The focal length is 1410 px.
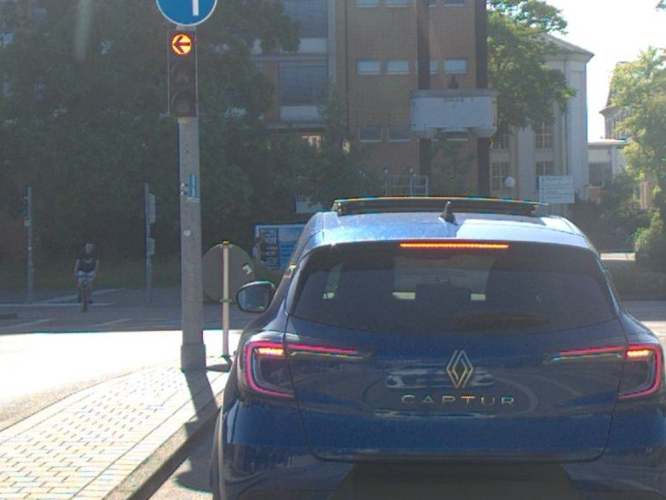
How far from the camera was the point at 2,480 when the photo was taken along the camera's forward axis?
8036 millimetres

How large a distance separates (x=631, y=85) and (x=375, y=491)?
75756 mm

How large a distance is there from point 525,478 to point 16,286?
49.1 metres

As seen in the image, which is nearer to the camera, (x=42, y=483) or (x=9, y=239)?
(x=42, y=483)

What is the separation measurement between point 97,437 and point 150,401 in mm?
1720

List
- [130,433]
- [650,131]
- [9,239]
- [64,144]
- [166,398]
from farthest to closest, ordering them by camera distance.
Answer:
[650,131] > [9,239] > [64,144] > [166,398] > [130,433]

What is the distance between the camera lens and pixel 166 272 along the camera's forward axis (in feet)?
168

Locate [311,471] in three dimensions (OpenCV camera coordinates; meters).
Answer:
(-0.07, 0.72, 4.86)

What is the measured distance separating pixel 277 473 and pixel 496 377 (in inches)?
31.9

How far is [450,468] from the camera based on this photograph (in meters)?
4.88

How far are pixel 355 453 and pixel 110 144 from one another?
4816 cm

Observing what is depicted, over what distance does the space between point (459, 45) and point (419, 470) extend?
75538mm

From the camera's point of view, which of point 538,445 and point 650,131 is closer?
point 538,445

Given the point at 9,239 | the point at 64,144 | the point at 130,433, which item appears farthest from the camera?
the point at 9,239

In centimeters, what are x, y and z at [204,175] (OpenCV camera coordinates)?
(-491, -274, 5477)

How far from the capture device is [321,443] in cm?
486

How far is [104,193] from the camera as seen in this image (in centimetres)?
5153

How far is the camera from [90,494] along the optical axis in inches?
295

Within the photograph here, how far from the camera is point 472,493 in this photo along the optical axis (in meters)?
4.98

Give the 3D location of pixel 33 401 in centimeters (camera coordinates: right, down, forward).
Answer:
(-261, 126, 1266)

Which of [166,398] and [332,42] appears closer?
[166,398]

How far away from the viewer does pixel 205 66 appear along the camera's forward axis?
5449 centimetres

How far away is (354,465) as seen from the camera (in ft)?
15.9
